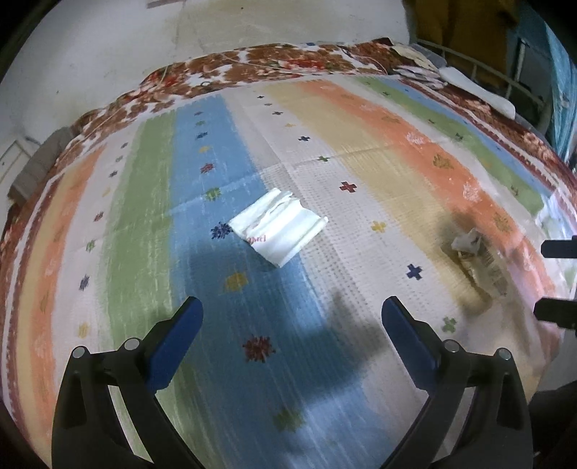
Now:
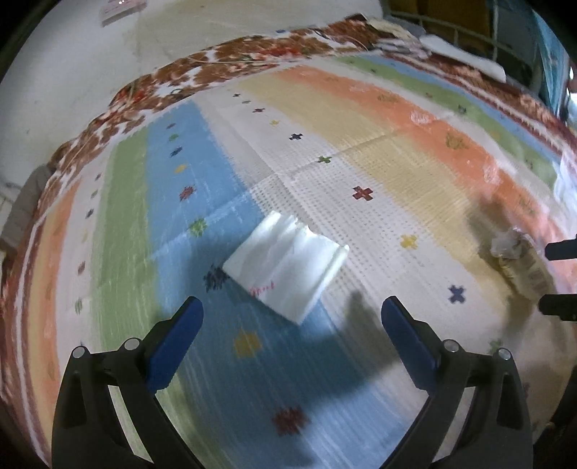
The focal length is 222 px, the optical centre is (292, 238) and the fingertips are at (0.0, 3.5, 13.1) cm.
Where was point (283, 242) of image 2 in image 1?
[278, 209]
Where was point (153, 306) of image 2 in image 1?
[163, 247]
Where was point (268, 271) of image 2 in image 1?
[263, 228]
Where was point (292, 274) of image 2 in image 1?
[280, 232]
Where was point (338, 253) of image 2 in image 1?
[318, 222]
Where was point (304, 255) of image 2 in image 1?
[292, 219]
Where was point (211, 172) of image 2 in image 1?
[230, 156]
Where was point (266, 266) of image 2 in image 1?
[262, 224]
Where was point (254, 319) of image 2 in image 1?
[246, 262]
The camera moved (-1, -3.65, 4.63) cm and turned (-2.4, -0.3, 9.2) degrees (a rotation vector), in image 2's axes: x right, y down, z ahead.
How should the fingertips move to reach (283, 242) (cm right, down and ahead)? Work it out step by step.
Match in image 1: (278, 209)
Lens distortion: small
Without the rotation = (278, 209) rotated by (2.4, 0.3, -9.2) degrees = (274, 202)
Parallax in y = 202 - 242 = -40 px
Pixels from centre = 202 - 238 = -36 px
Depth = (focal length * move down - pixels from centre * move ahead) / parallax = (222 * (-3.65) - (-36) * 4.63) / (-40) = (-810.3 - (-166.68)) / (-40) = -643.62 / (-40) = 16.1 cm
Right of the camera = (x - centre x) * depth / focal length = (283 - 292) * 16.1 / 222 = -0.7 cm
Down from the camera = (y - centre y) * depth / focal length = (242 - 238) * 16.1 / 222 = 0.3 cm
From the fingertips = (right, down, depth) - fingertips = (-0.7, 0.3, 16.1) - (0.0, 3.5, 13.1) = (-0.7, -3.2, 3.0) cm
Would closing now pinch that exact spot? no
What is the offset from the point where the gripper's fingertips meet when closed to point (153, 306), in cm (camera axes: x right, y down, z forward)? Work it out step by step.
Match in image 1: (163, 247)
Lens distortion: too large to triangulate
Estimated depth ≈ 15.8 cm
Right of the camera ≈ -12.0 cm
Down from the camera ≈ 5.8 cm
From the fingertips = (right, down, depth) - fingertips = (-12.0, 5.8, 15.8) - (0.0, 3.5, 13.1) = (-12.0, 2.3, 2.7) cm
Would closing now pinch that exact spot? no
